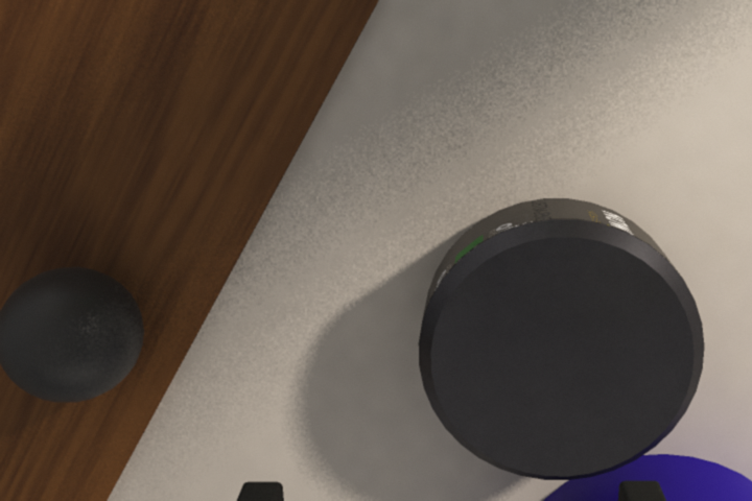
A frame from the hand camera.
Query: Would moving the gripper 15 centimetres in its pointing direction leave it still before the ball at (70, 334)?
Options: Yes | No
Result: No
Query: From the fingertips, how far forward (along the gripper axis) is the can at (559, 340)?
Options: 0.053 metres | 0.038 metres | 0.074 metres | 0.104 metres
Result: 0.074 metres
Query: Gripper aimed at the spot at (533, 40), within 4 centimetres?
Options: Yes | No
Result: No
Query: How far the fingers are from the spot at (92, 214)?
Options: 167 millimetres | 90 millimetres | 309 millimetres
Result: 167 millimetres
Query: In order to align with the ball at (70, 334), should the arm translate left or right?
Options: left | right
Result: left
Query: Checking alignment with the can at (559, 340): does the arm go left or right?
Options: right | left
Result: right
